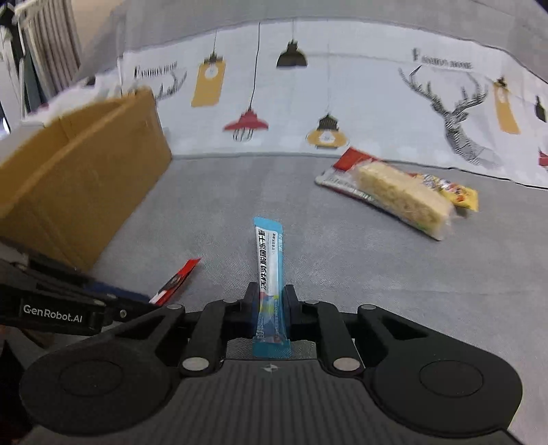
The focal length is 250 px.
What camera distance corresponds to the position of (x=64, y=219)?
0.198 meters

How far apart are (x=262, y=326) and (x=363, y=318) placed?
0.177 feet

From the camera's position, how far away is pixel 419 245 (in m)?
0.219

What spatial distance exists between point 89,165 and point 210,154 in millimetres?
197

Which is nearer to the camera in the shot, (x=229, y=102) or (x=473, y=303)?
(x=473, y=303)

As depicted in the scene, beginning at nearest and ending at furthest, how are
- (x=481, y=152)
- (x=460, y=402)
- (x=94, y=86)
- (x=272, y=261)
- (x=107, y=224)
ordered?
1. (x=460, y=402)
2. (x=272, y=261)
3. (x=107, y=224)
4. (x=481, y=152)
5. (x=94, y=86)

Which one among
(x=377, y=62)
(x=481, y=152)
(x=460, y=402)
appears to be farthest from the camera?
(x=377, y=62)

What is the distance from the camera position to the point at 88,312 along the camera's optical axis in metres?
0.107

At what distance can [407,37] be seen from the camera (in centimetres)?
32.7

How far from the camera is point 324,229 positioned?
0.248m

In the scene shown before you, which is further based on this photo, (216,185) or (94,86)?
(94,86)

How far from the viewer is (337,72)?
1.232 ft

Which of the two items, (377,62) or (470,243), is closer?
(470,243)

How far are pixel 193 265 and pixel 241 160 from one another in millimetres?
192

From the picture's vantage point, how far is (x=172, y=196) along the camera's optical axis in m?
0.319

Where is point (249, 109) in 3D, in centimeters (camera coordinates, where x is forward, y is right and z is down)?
(40.8, -4.1, -21.4)

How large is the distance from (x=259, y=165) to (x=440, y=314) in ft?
0.921

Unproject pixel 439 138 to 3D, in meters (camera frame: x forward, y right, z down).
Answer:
(0.330, 0.272, -0.153)

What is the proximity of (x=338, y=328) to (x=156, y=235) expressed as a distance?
24.6 cm

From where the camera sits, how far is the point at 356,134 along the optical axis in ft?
1.172

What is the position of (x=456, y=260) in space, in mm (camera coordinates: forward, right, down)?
(198, 177, 28)

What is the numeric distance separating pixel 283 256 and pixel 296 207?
0.067m

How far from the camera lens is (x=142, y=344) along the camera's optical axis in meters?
0.061
